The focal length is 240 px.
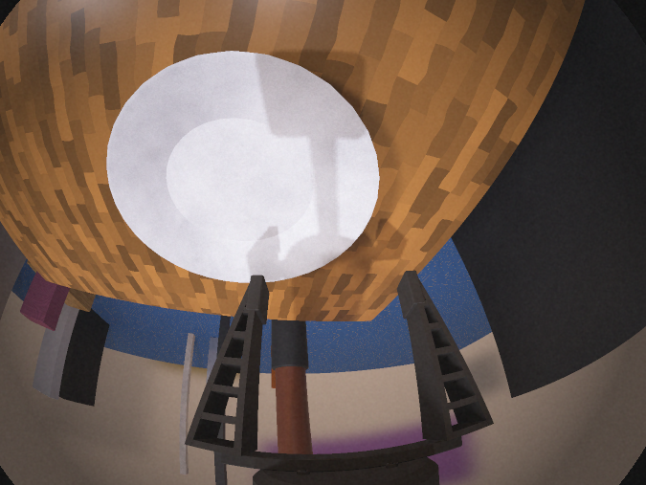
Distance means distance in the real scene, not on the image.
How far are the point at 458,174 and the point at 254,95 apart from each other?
5.93 inches

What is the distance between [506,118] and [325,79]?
0.426 ft

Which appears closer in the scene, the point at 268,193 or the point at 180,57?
the point at 180,57

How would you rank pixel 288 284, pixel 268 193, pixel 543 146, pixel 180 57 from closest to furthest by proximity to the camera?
pixel 180 57
pixel 268 193
pixel 288 284
pixel 543 146

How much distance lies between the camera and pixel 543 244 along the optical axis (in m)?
0.324

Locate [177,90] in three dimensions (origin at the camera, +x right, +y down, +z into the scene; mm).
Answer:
(-69, -74, 84)

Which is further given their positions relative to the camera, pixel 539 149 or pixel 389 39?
pixel 539 149

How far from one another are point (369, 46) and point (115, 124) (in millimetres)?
140

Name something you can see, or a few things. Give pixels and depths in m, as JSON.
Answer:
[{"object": "plate", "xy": [242, 167], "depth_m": 0.137}]

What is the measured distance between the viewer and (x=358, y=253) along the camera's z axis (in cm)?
22.1

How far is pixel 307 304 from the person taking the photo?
0.291m

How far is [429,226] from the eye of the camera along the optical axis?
200 millimetres

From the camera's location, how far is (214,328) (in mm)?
2027

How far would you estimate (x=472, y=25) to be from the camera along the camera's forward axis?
75 mm

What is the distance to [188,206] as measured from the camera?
0.153 meters

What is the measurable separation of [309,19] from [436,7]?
0.068m

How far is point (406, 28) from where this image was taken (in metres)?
0.083

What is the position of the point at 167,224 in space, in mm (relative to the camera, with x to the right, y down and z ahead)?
(-118, -14, 155)
